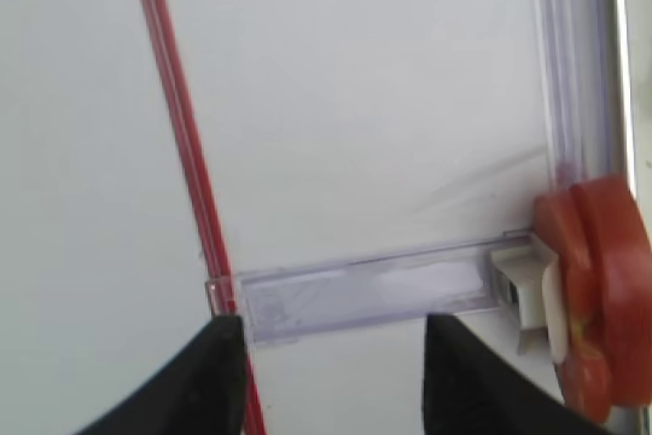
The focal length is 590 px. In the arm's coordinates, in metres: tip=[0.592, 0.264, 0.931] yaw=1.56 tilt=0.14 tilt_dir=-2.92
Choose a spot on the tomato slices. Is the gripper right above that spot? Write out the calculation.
Tomato slices: pixel (600, 291)
Where the gripper would land: (341, 203)
Gap right in the image ≈ 0.091 m
Gap up in the image ≈ -0.017 m
Image right, in the arm's axes = (cos(yaw), sin(yaw)) = (cos(1.56), sin(1.56)) = (0.011, 1.000)
Image up, in the arm's axes = (-sin(yaw), cos(yaw)) = (-1.000, 0.011)
Move = gap right · image right + gap up · image up = 0.091 · (0.011, 1.000) + (-0.017) · (-1.000, 0.011) = (0.018, 0.091) m
Goal = tip + move = (0.592, 0.264) + (0.018, 0.091) = (0.610, 0.355) m
Length of the move = √(0.018² + 0.091²) = 0.093 m
Lined up (within 0.02 m)? 0.093 ≥ 0.02, so no
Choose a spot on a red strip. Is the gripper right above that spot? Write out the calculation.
Red strip: pixel (186, 163)
Where the gripper would land: (341, 203)
Gap right in the image ≈ -0.070 m
Gap up in the image ≈ 0.018 m
Image right, in the arm's axes = (cos(yaw), sin(yaw)) = (cos(1.56), sin(1.56)) = (0.011, 1.000)
Image up, in the arm's axes = (-sin(yaw), cos(yaw)) = (-1.000, 0.011)
Move = gap right · image right + gap up · image up = -0.070 · (0.011, 1.000) + 0.018 · (-1.000, 0.011) = (-0.019, -0.070) m
Goal = tip + move = (0.592, 0.264) + (-0.019, -0.070) = (0.573, 0.194) m
Length of the move = √((-0.019)² + (-0.070)²) = 0.073 m
Lined up (within 0.02 m)? 0.073 ≥ 0.02, so no
